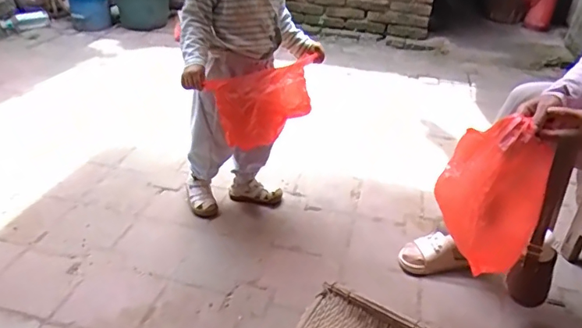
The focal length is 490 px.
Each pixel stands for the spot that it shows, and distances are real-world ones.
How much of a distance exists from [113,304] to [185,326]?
0.18 meters

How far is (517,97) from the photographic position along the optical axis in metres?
1.11

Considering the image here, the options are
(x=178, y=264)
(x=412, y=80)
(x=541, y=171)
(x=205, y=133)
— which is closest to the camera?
(x=541, y=171)

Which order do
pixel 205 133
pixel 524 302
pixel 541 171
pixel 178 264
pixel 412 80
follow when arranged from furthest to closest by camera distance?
pixel 412 80
pixel 205 133
pixel 178 264
pixel 524 302
pixel 541 171

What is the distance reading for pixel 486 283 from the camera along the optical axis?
127.1 cm

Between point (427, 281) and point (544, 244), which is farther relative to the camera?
point (427, 281)

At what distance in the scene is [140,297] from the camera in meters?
1.18

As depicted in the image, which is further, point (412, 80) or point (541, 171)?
point (412, 80)

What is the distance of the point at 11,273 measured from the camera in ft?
4.09

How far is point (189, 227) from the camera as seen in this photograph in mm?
1470

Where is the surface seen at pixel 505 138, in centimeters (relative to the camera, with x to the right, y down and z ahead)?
(39.8, -4.7, 91.4)

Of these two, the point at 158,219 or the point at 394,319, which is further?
the point at 158,219

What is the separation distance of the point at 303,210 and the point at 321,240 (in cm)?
14.9

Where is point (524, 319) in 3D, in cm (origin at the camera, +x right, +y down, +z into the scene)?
(56.5, 37.6, 119.1)

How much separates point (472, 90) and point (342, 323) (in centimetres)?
186.3

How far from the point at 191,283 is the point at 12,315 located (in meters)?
0.41

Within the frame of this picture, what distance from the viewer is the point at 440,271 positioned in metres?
1.31

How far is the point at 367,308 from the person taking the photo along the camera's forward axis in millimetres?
1064

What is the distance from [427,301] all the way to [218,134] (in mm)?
707

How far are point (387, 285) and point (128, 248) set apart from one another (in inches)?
27.70

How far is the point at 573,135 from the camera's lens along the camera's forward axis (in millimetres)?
899

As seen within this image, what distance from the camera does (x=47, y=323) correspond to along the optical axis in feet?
3.66

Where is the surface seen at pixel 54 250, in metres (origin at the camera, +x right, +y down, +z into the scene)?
(-0.647, 0.235, 1.345)
